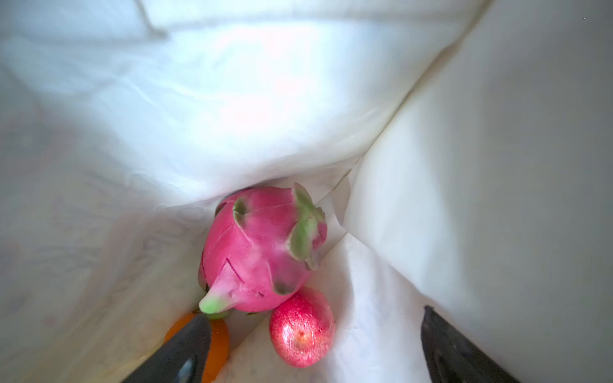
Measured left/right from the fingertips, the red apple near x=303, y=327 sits 5 mm to the left.
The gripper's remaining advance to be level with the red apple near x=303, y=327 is 48 mm.
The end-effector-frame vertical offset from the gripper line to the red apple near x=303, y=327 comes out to 74 mm down.
